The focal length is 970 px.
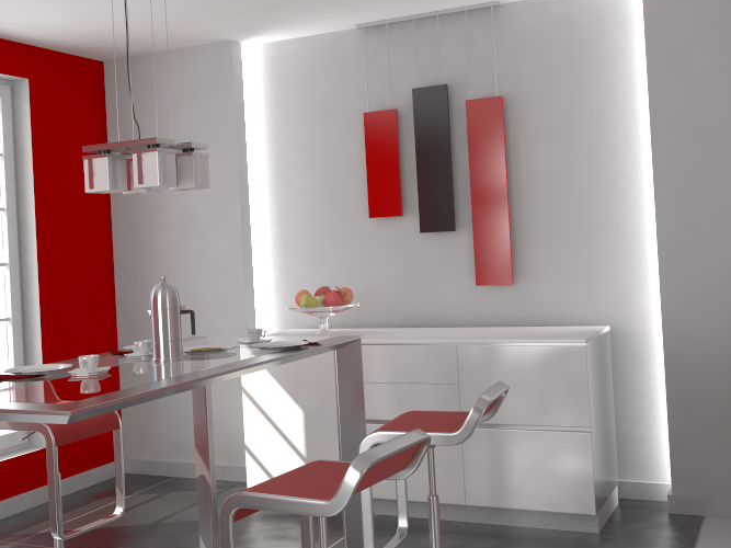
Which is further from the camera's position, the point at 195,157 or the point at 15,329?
the point at 15,329

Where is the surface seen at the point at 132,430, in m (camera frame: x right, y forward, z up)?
(-1.46, 6.05, -0.98)

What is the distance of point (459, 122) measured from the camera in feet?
17.5

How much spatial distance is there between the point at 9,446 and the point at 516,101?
11.0ft

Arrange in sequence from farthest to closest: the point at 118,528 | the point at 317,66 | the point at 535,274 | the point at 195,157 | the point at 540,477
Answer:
the point at 317,66
the point at 535,274
the point at 118,528
the point at 540,477
the point at 195,157

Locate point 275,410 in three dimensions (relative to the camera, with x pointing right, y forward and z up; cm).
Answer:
(-47, 509, -71)

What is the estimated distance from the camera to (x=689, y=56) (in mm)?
4647

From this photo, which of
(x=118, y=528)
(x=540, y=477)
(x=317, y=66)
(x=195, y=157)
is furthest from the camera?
(x=317, y=66)

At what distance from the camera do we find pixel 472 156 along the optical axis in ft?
17.2

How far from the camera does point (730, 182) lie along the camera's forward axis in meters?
4.61

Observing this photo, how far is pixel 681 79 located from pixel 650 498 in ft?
6.78

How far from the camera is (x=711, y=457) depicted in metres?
4.71

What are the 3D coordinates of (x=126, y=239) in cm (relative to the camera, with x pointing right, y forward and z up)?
(-150, 600, 22)

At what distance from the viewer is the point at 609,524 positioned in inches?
183

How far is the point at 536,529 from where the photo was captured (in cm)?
460

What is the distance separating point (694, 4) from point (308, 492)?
3288mm

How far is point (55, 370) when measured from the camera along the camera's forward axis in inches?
119

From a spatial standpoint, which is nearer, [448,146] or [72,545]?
[72,545]

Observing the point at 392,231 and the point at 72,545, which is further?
the point at 392,231

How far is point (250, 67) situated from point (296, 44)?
335 mm

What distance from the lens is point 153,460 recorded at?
5978 millimetres

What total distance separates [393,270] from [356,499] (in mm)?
1928

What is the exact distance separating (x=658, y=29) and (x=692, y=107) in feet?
1.36
